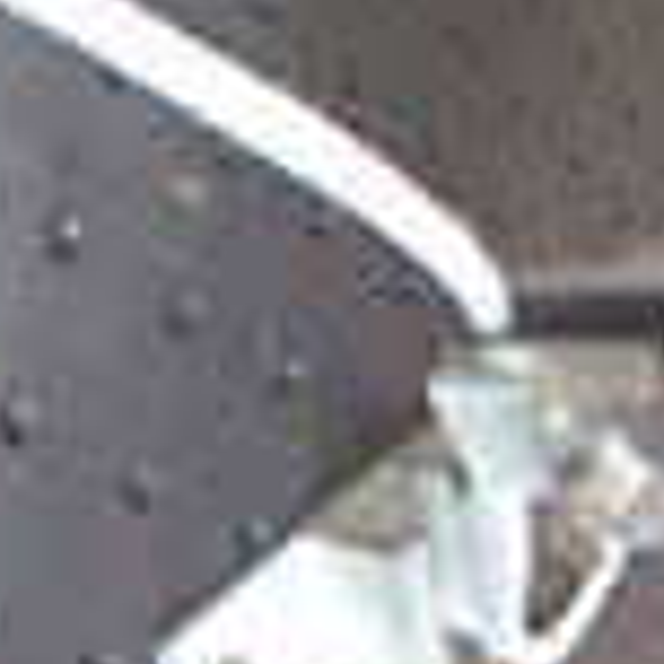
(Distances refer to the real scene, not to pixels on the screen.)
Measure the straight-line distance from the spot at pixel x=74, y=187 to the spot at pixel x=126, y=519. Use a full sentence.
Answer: The straight-line distance between the spot at pixel x=74, y=187 and the spot at pixel x=126, y=519 is 4.2 cm.
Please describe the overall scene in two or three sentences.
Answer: Dark surfaces dotted with small bumps fill much of the view, and a thick, curved white strip runs from the upper left towards the centre right. Pale, angular parts occupy the lower right, beside a shiny, indistinct piece. The image is blurry, so fine details are difficult to discern.
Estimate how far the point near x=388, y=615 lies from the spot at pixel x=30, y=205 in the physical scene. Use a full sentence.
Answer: distance from the spot at pixel x=30, y=205 to the point near x=388, y=615 is roughly 8.1 cm
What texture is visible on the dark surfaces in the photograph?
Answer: Spaced raised bumps
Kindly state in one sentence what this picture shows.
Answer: The picture shows a blurry close-up of dark, studded surfaces with a curved white strip and pale, angular parts at the lower right.
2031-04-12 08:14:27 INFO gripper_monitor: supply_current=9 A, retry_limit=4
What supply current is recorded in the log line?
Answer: 9 A
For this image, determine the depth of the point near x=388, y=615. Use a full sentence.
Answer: Measured from the camera, the point near x=388, y=615 is 15.9 cm away.
